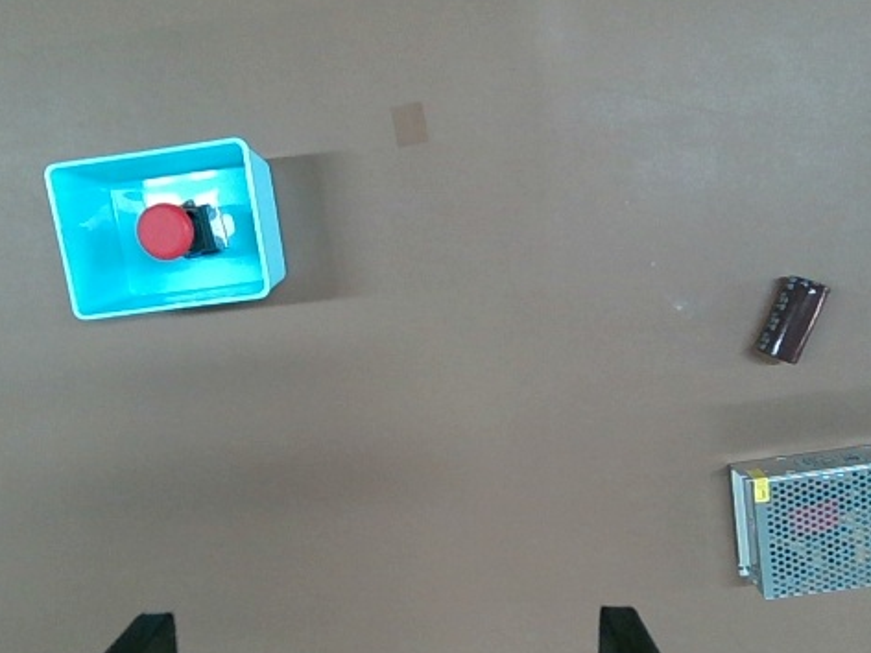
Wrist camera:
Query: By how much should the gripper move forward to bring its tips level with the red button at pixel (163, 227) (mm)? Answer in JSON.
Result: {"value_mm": 326}
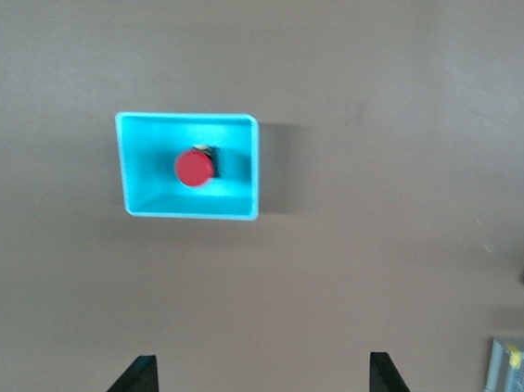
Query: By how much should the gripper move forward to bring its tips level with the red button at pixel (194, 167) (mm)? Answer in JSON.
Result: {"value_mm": 213}
